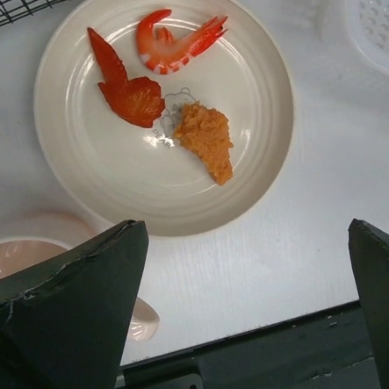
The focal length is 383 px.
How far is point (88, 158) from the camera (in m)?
0.30
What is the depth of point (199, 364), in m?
0.35
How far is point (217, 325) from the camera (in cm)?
35.2
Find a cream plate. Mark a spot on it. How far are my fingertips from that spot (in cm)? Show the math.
Where the fingertips would meet: pixel (246, 230), depth ≈ 14.9 cm
Cream plate: pixel (92, 161), depth ≈ 30.2 cm
Ahead = object depth - fingertip depth = 30.2 - 14.9 = 15.3 cm
Right of the fingertips ≈ -12.3 cm
Down from the fingertips ≈ -3.6 cm
Straight-line distance = sqrt(ahead^2 + right^2 + down^2) = sqrt(15.3^2 + (-12.3)^2 + (-3.6)^2) = 20.0 cm
